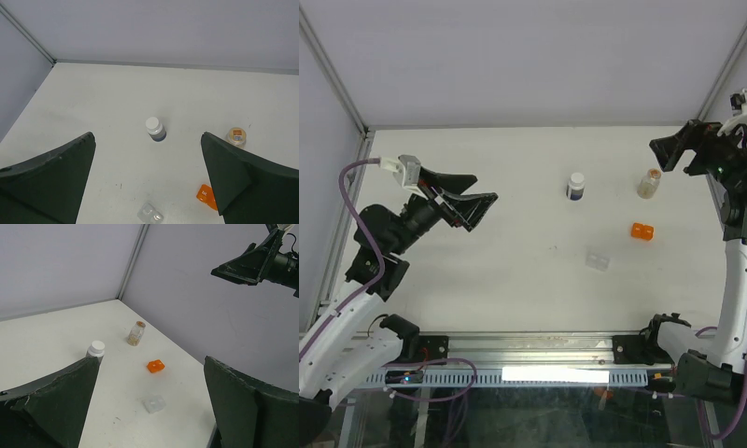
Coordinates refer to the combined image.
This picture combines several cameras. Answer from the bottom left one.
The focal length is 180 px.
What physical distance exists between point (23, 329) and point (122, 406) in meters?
0.401

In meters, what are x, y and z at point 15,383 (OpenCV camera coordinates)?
(-0.328, 0.111, 0.441)

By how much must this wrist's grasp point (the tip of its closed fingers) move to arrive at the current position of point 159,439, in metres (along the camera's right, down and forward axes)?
(0.027, 0.252, 0.332)

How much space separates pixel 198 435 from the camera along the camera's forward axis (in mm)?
539

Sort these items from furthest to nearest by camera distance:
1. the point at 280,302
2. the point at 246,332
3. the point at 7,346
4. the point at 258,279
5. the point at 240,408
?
the point at 246,332 → the point at 280,302 → the point at 7,346 → the point at 258,279 → the point at 240,408

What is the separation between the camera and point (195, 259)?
768 mm

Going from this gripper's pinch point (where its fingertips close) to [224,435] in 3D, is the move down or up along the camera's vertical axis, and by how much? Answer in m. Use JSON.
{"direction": "down", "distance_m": 0.039}

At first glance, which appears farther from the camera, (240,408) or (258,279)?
(258,279)

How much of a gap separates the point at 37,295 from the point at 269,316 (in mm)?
857

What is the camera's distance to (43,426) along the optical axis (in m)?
0.077

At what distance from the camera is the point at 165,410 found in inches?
22.10

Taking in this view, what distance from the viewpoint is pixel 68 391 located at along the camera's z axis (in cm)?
9.9

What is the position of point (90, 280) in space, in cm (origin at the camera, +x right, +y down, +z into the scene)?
(-25.8, -24.7, 79.2)

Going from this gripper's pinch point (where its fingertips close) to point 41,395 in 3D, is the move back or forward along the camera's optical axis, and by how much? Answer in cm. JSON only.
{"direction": "back", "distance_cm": 7.3}

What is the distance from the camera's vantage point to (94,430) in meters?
0.432

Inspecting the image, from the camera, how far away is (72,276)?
0.705m

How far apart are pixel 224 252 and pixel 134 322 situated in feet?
1.565

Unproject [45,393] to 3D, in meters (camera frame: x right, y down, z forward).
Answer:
(-0.045, 0.024, 0.078)

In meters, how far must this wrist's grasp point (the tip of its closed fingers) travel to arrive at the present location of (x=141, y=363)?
0.537

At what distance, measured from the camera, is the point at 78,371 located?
0.372 ft

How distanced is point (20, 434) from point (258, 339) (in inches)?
32.55

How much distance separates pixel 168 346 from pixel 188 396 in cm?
26.2

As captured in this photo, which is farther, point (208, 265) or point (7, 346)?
point (208, 265)

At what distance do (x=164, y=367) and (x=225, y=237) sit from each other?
1.793ft

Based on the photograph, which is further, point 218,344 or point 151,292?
point 151,292

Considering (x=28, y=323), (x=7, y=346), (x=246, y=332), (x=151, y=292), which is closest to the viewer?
(x=7, y=346)

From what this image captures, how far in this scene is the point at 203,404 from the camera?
0.647 metres
